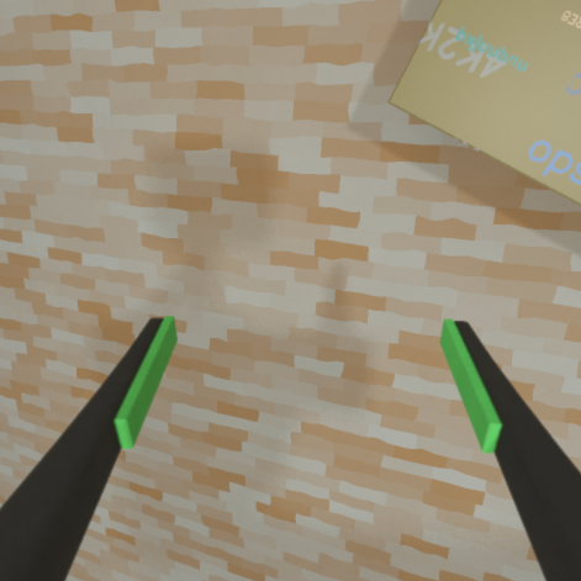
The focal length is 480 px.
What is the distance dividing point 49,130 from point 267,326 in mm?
216

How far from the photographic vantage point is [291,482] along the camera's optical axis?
364 mm

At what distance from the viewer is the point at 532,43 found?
0.531ft

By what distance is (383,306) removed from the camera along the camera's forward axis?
29.9 centimetres

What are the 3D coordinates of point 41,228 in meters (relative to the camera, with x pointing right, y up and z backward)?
(-0.198, 0.049, -0.386)

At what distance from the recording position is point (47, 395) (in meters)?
0.439

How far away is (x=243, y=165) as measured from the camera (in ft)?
1.011

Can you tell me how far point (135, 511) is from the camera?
0.439m

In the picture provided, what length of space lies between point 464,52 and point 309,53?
12.7 centimetres

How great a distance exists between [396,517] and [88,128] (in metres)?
0.352

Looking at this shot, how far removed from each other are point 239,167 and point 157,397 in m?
0.200

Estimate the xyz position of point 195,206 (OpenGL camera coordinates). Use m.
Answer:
(-0.065, 0.057, -0.329)

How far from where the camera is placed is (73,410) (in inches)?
16.99

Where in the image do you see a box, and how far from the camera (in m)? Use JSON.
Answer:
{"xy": [547, 68], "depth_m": 0.162}

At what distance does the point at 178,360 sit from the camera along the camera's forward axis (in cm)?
37.2
